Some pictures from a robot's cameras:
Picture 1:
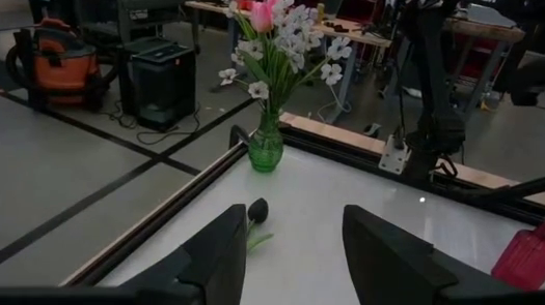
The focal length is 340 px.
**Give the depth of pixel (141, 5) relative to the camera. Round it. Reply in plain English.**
Pixel (141, 5) has a depth from the camera of 3.4 m.

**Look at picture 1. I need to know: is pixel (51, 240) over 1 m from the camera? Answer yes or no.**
yes

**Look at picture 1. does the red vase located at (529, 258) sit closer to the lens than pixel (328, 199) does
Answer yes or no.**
yes

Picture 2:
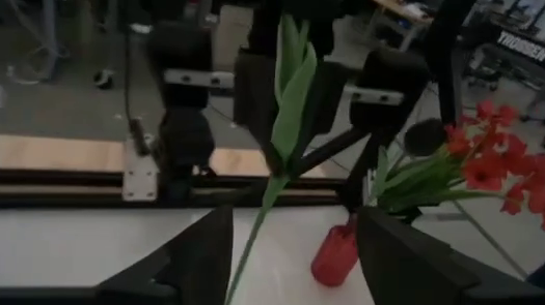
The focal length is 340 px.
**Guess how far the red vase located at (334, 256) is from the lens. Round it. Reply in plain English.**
Along the camera's viewing axis, the red vase located at (334, 256) is 0.5 m out.

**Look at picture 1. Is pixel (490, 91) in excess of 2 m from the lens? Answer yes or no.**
yes

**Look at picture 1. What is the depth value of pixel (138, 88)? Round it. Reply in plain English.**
Looking through the camera, pixel (138, 88) is about 2.5 m away.

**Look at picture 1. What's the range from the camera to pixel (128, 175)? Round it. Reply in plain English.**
Pixel (128, 175) sits 2.0 m from the camera.

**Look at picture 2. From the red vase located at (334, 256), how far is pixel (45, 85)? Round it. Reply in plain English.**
In the real scene, the red vase located at (334, 256) and pixel (45, 85) are separated by 2.5 m, point to point.

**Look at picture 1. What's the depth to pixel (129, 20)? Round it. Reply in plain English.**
The photo places pixel (129, 20) at a depth of 3.6 m.

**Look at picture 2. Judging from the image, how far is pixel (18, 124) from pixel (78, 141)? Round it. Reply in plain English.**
Taking depth into account, pixel (18, 124) and pixel (78, 141) are 1.6 m apart.

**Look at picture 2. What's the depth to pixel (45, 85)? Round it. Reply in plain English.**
The range from the camera to pixel (45, 85) is 2.3 m.

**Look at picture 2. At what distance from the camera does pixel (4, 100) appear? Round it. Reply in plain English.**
Looking through the camera, pixel (4, 100) is about 2.0 m away.

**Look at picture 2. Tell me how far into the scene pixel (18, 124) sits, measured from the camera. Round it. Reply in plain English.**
Pixel (18, 124) is at a depth of 1.9 m.

